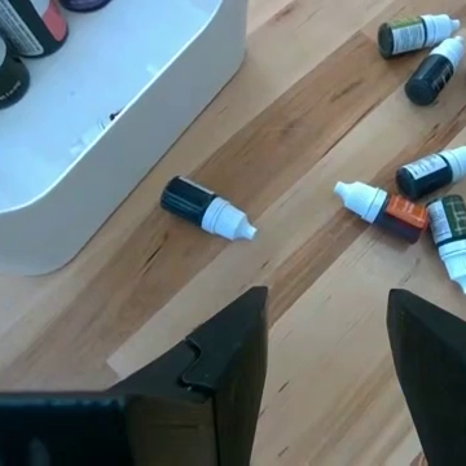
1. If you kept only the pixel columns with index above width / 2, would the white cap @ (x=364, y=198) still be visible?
yes
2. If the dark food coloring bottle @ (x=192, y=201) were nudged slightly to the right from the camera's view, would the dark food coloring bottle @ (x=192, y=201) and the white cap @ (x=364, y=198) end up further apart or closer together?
closer together
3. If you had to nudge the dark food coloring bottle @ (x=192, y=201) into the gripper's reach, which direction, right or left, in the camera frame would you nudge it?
right
